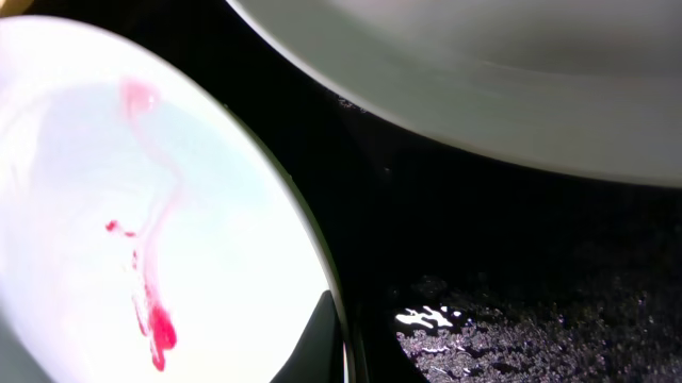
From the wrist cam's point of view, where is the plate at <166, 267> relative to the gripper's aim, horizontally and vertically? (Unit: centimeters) You'd go 5.6 centimeters left and 0.2 centimeters up.
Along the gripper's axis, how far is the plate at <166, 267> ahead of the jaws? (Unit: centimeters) About 1.9 centimeters.
